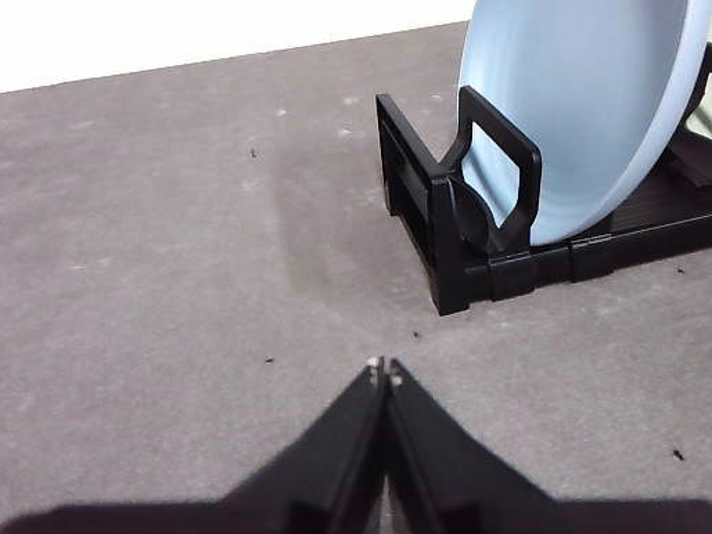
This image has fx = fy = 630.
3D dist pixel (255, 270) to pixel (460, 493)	30 cm
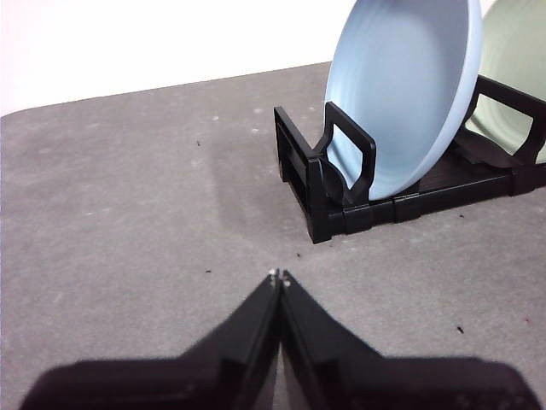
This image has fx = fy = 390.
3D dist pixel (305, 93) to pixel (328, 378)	59 cm
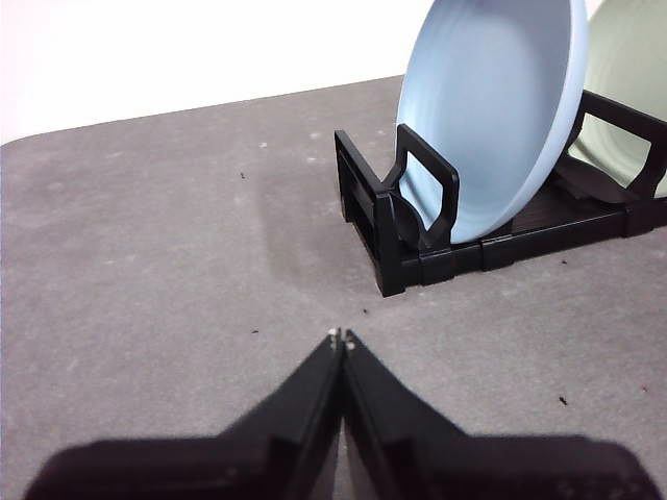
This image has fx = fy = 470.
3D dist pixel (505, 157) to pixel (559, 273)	9 cm
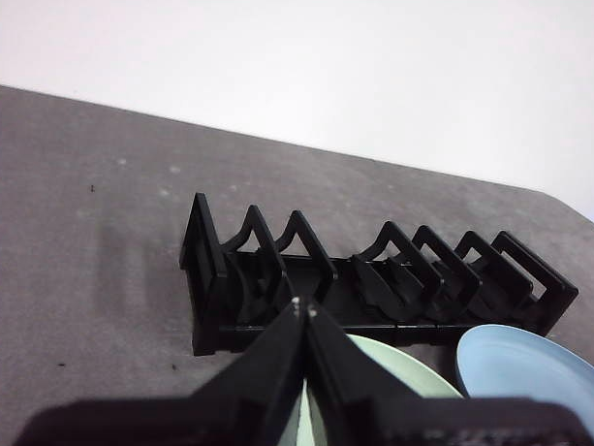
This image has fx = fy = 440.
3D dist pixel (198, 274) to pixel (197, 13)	48 cm
